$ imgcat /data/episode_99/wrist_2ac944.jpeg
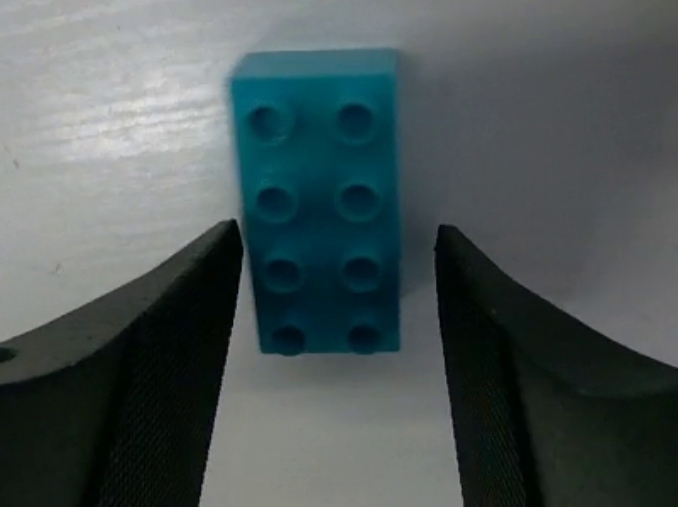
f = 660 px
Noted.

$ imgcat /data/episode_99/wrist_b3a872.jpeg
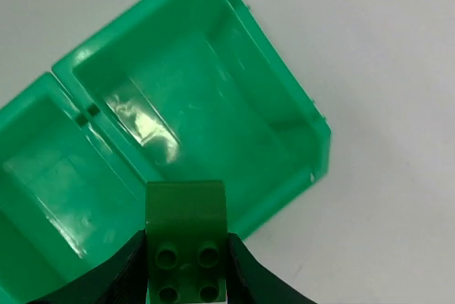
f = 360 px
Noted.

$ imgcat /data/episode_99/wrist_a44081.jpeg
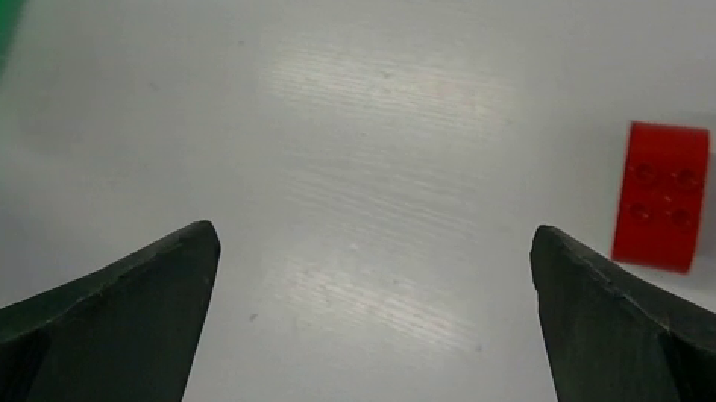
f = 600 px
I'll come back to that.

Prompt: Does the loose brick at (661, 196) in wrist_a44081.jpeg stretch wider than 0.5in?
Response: Yes

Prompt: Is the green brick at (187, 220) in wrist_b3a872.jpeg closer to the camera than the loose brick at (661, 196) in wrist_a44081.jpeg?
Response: Yes

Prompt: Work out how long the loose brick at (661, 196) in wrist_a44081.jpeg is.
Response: Approx. 2.3in

